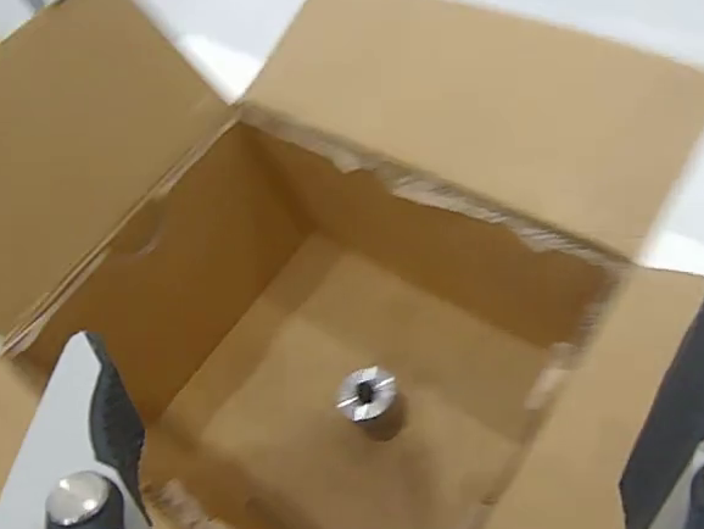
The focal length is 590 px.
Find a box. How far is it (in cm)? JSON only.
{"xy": [431, 190], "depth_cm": 35.6}
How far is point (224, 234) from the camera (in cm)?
46.1
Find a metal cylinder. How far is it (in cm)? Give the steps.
Location: (372, 400)
Endpoints: (348, 375), (401, 428)
Size in the image = √((401 - 348)² + (428 - 375)²) = 75 px
Real size ≈ 5.4 cm
Distance from the camera = focal length · real size / size in the image = 590 · 5.4 / 75 = 42.5 cm
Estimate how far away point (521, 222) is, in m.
0.33
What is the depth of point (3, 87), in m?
0.35
